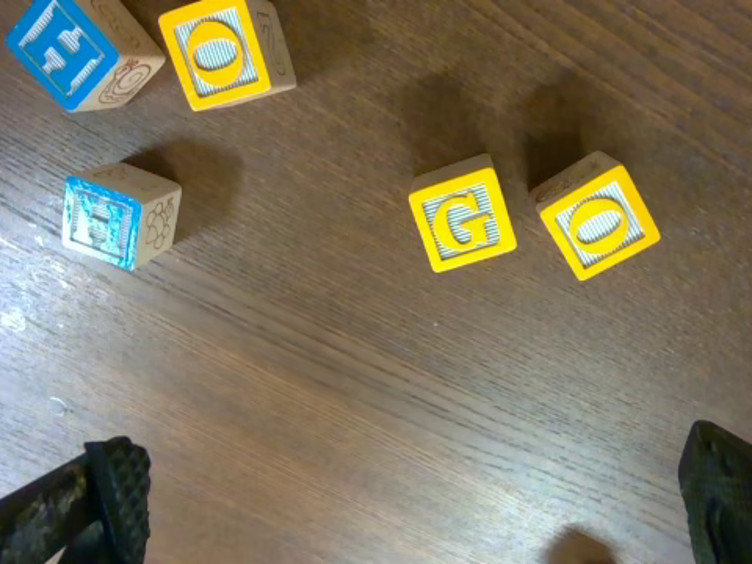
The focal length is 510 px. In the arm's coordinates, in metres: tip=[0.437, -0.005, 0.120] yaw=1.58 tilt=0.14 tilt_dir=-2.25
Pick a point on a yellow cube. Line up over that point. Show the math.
Yellow cube: pixel (591, 206)
Where the gripper would land: (431, 256)
Gap right in the picture ≈ 0.053 m
Gap up in the picture ≈ 0.030 m
Picture right, in the arm's axes = (cos(yaw), sin(yaw)) = (cos(1.58), sin(1.58)) = (-0.009, 1.000)
Picture up, in the arm's axes = (-sin(yaw), cos(yaw)) = (-1.000, -0.009)
Move = gap right · picture right + gap up · picture up = 0.053 · (-0.009, 1.000) + 0.030 · (-1.000, -0.009) = (-0.030, 0.053) m
New position = tip + move = (0.437, -0.005) + (-0.030, 0.053) = (0.407, 0.048) m
Length of the move = √((-0.030)² + 0.053²) = 0.061 m
Already lined up (within 0.02 m)? 0.061 ≥ 0.02, so no
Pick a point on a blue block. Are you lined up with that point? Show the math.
Blue block: pixel (58, 44)
Where the gripper would land: (431, 256)
Gap right in the picture ≈ -0.124 m
Gap up in the picture ≈ 0.079 m
Picture right, in the arm's axes = (cos(yaw), sin(yaw)) = (cos(1.58), sin(1.58)) = (-0.009, 1.000)
Picture up, in the arm's axes = (-sin(yaw), cos(yaw)) = (-1.000, -0.009)
Move = gap right · picture right + gap up · picture up = -0.124 · (-0.009, 1.000) + 0.079 · (-1.000, -0.009) = (-0.078, -0.125) m
New position = tip + move = (0.437, -0.005) + (-0.078, -0.125) = (0.359, -0.130) m
Length of the move = √((-0.078)² + (-0.125)²) = 0.147 m
Lined up (within 0.02 m)? 0.147 ≥ 0.02, so no
